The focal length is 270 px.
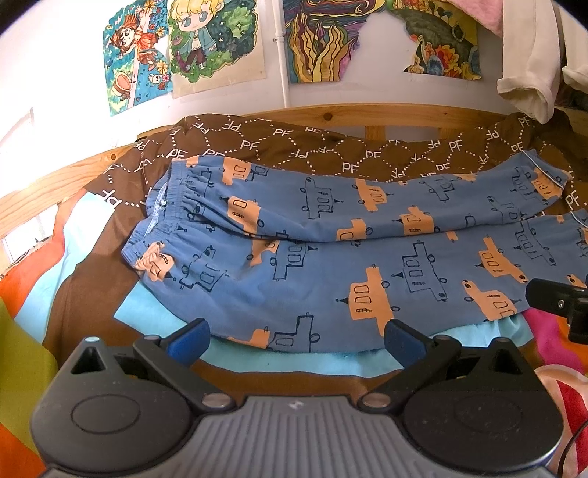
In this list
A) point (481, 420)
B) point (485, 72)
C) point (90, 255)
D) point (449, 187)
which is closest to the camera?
point (481, 420)

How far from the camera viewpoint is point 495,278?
0.252m

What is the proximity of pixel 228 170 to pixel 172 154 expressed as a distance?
4.18 inches

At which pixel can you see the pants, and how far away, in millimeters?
(330, 257), 318 millimeters

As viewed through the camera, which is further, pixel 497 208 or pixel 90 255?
pixel 497 208

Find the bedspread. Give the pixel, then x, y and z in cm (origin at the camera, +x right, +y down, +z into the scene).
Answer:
(92, 294), at (-18.6, 3.5, 19.4)

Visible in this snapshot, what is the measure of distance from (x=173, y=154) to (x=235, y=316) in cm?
29.2

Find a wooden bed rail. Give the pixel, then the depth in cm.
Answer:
[367,110], 53.8 cm

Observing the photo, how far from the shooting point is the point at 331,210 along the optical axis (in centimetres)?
37.3

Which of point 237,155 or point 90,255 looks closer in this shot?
point 90,255

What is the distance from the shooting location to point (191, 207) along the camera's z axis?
315 millimetres

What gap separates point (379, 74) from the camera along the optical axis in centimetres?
54.3

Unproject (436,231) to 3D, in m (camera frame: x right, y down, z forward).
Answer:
(0.179, -0.030, 0.320)

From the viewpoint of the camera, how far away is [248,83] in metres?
0.577

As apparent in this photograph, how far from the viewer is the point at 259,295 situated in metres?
0.278

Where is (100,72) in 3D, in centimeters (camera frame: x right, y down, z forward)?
(-62.3, -57.9, 54.2)

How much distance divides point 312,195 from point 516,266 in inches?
11.73

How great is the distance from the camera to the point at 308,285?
290mm

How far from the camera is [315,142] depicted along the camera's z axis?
20.04 inches

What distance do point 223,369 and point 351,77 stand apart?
2.170ft
